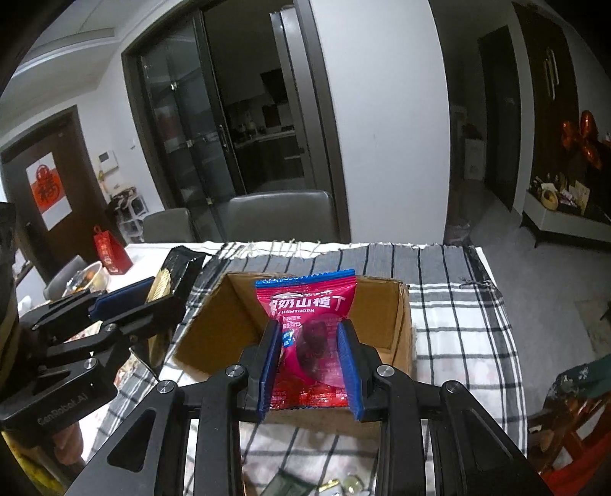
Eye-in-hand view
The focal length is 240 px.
Question: Pixel 266,67 is how far from the camera? Tell me briefly.
Answer: I'd say 8.1 feet.

Question: Please tell me whether pixel 426,197 or pixel 141,212 is farther from the camera. Tell me briefly.
Answer: Pixel 141,212 lies farther out.

Question: In terms of distance from the camera, does pixel 183,253 exceed pixel 330,452?
Answer: no

Question: Need depth of pixel 283,189 from the camera. Tell me briefly.
Answer: About 10.3 feet from the camera.

